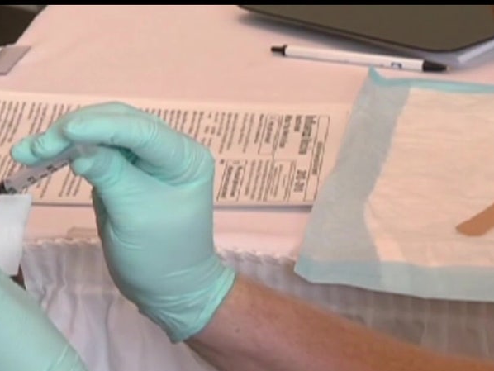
camera depth of the teal latex glove at column 147, row 210: 1.06 metres.
distance from the teal latex glove at column 147, row 210 to the syringe at column 35, row 173: 0.08 metres.
distance camera to the printed paper document: 1.30 metres.
